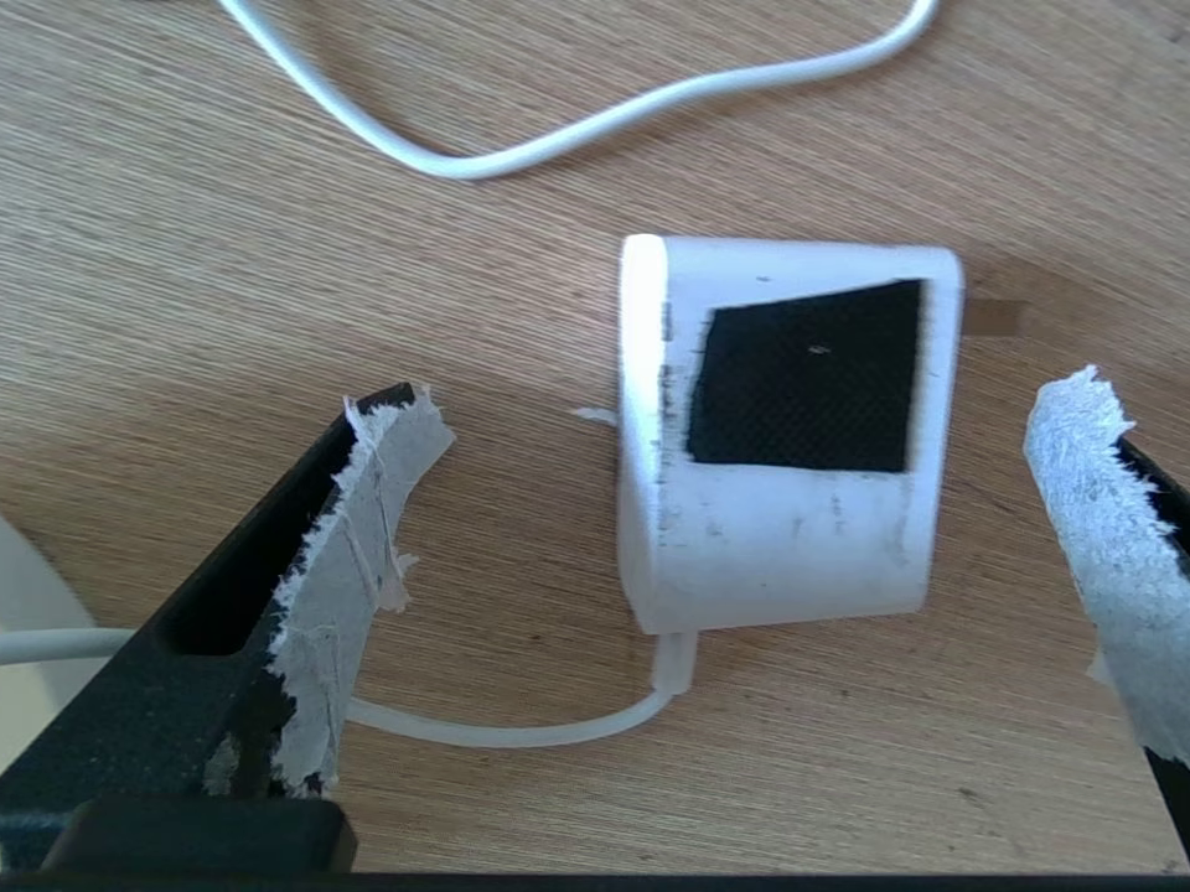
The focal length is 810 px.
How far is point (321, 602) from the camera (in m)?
0.085
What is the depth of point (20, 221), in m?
0.120
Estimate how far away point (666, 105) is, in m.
0.128
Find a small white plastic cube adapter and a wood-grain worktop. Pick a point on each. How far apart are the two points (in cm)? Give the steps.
Small white plastic cube adapter: at (787, 447), depth ≈ 11.9 cm
Wood-grain worktop: at (112, 248), depth ≈ 12.3 cm
Gap in the image plane ≈ 10.8 cm
Depth gap = 12.3 - 11.9 = 0.4 cm
Straight-line distance = √(gap in the image plane² + depth gap²) = √(10.8² + 0.4²) = 10.8 cm
